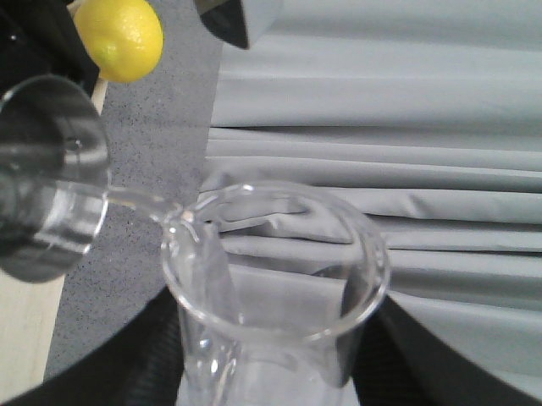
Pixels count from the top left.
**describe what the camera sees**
Clear liquid pours from a metal cup into a clear glass, with a round yellow object at the upper left and draped fabric behind.

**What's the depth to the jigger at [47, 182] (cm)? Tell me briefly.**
Depth: 11.1 centimeters.

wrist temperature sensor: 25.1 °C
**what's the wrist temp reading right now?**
The wrist temperature reads 25.1 °C.

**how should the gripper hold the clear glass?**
Gently but firmly, keeping it upright

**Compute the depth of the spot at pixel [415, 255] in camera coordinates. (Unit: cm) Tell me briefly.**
Somewhere near 61.5 centimeters.

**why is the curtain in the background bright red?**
It isn't, it's grey

